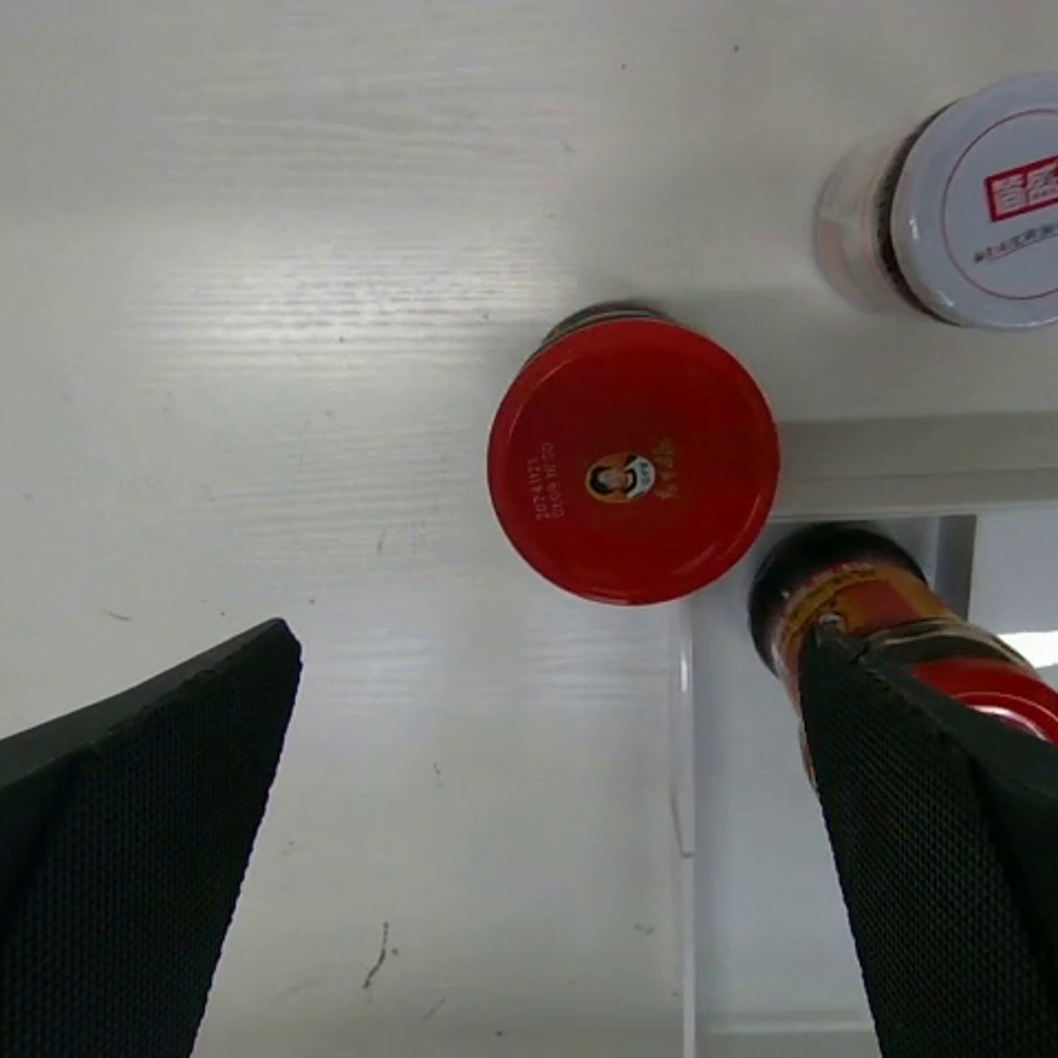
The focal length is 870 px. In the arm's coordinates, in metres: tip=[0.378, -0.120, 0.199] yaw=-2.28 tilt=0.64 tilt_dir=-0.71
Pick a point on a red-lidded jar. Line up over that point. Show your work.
Red-lidded jar: at (845, 578)
Spot straight below the gripper: (552, 555)
Gap right in the picture ≈ 0.092 m
Gap up in the picture ≈ -0.027 m
Picture right, in the arm's axes = (cos(yaw), sin(yaw)) = (cos(-2.28), sin(-2.28)) = (-0.651, -0.759)
Picture up, in the arm's axes = (-sin(yaw), cos(yaw)) = (0.759, -0.651)
Move = gap right × picture right + gap up × picture up = 0.092 × (-0.651, -0.759) + (-0.027) × (0.759, -0.651) = (-0.080, -0.052) m
New position = tip + move = (0.378, -0.120) + (-0.080, -0.052) = (0.298, -0.172) m
Distance to move = √((-0.080)² + (-0.052)²) = 0.095 m
Already lined up (within 0.02 m)? 0.095 ≥ 0.02, so no
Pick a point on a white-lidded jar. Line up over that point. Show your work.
White-lidded jar: at (1001, 214)
Spot straight below the gripper: (552, 555)
Gap right in the picture ≈ 0.111 m
Gap up in the picture ≈ 0.079 m
Picture right, in the arm's axes = (cos(yaw), sin(yaw)) = (cos(-2.28), sin(-2.28)) = (-0.651, -0.759)
Picture up, in the arm's axes = (-sin(yaw), cos(yaw)) = (0.759, -0.651)
Move = gap right × picture right + gap up × picture up = 0.111 × (-0.651, -0.759) + 0.079 × (0.759, -0.651) = (-0.012, -0.136) m
New position = tip + move = (0.378, -0.120) + (-0.012, -0.136) = (0.366, -0.256) m
Distance to move = √((-0.012)² + (-0.136)²) = 0.137 m
Already lined up (within 0.02 m)? 0.137 ≥ 0.02, so no
